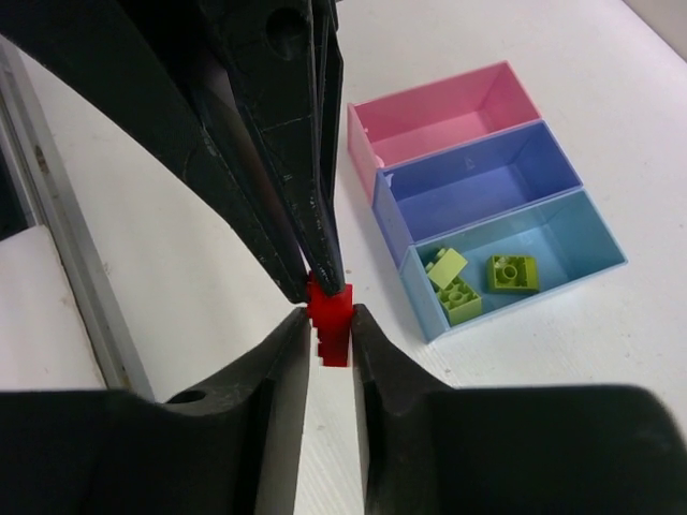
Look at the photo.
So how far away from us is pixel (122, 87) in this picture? ~3.1 inches
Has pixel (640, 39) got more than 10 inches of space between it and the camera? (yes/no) yes
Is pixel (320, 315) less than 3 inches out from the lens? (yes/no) no
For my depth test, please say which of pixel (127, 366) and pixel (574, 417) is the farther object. pixel (127, 366)
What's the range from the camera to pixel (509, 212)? ~14.1 inches
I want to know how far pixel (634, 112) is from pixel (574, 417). ~22.5 inches
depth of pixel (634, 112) ~18.8 inches
